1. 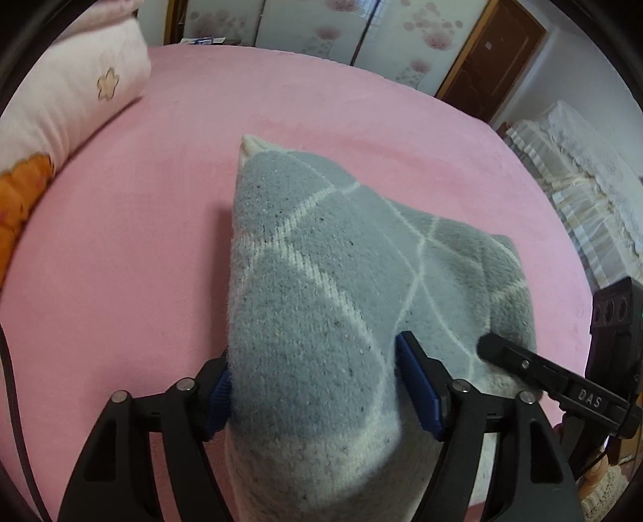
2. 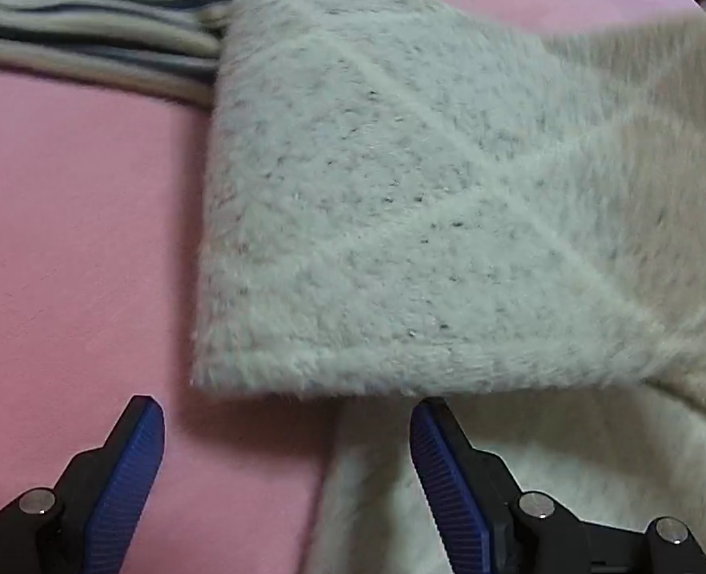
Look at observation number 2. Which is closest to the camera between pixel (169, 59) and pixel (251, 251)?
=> pixel (251, 251)
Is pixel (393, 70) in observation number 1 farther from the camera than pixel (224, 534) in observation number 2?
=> Yes
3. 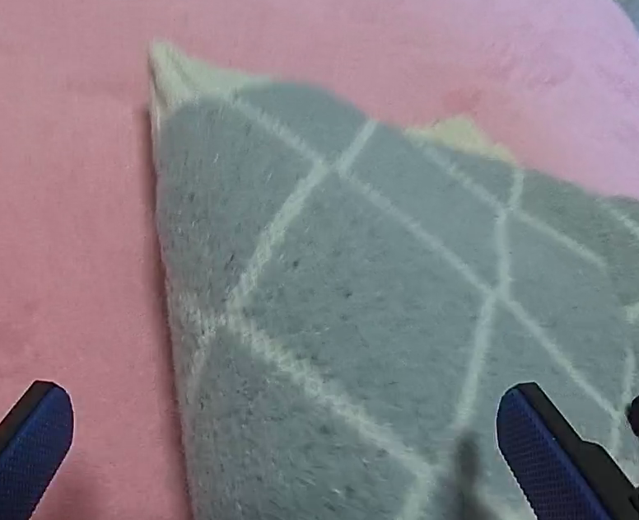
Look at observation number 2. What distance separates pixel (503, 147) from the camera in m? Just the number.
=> 0.14
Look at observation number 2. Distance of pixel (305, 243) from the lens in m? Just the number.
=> 0.12
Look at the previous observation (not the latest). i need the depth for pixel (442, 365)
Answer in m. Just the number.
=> 0.11
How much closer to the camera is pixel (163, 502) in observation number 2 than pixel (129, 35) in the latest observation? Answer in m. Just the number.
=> 0.16
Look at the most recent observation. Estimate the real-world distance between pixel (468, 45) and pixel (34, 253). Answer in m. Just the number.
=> 0.34
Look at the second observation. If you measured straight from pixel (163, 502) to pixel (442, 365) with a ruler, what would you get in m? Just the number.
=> 0.07
